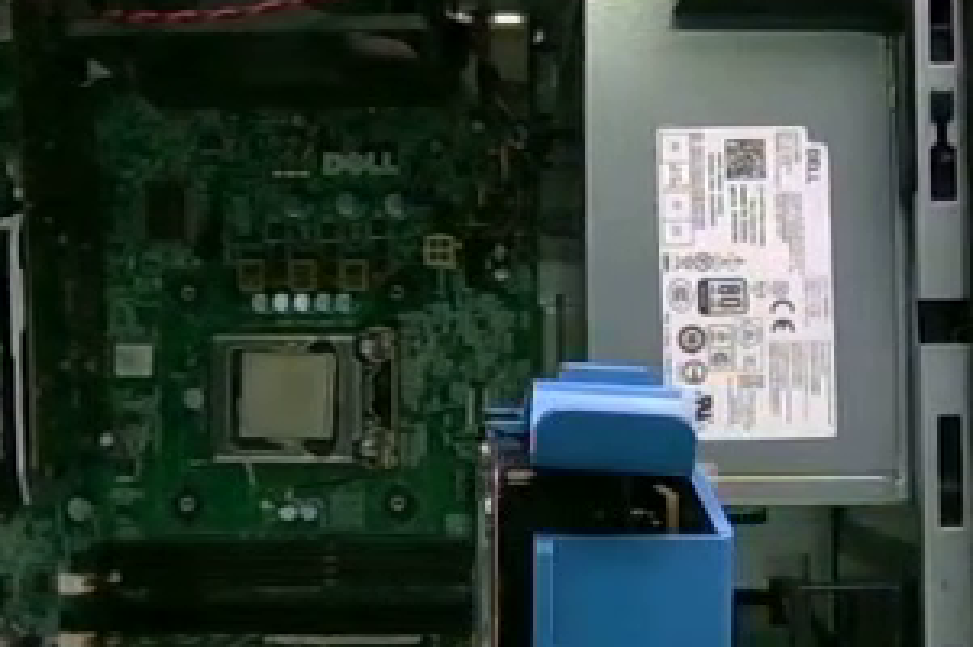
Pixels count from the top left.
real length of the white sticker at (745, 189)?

approximately 7.7 cm

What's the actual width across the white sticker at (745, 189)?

approximately 4.2 cm

